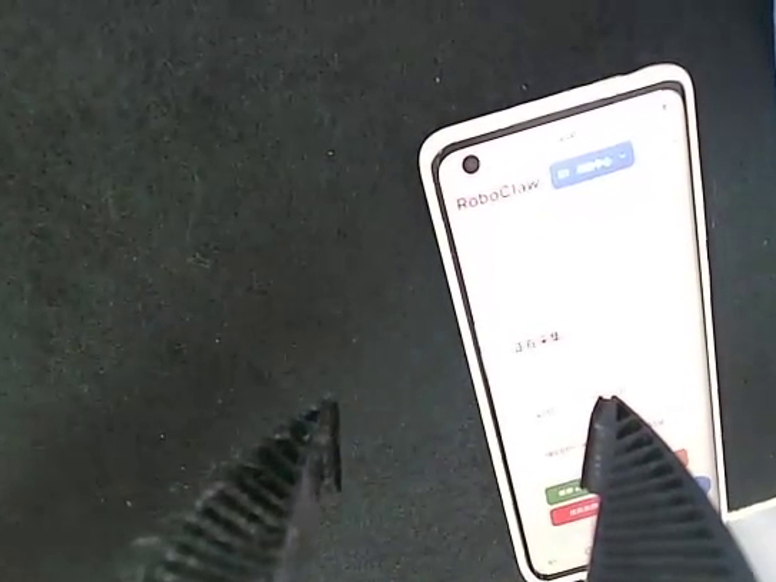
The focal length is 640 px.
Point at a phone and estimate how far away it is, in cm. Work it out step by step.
Pixel: (582, 313)
Endpoints: (467, 352), (710, 309)
Apparent size = √((710 - 467)² + (352 - 309)²) = 247 px
Physical size ≈ 7.3 cm
Depth = focal length × physical size / apparent size = 640 × 7.3 / 247 = 18.9 cm
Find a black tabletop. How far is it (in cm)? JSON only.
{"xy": [169, 216], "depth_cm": 17.6}
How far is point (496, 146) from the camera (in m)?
0.171
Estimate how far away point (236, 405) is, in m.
0.199
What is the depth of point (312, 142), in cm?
17.0
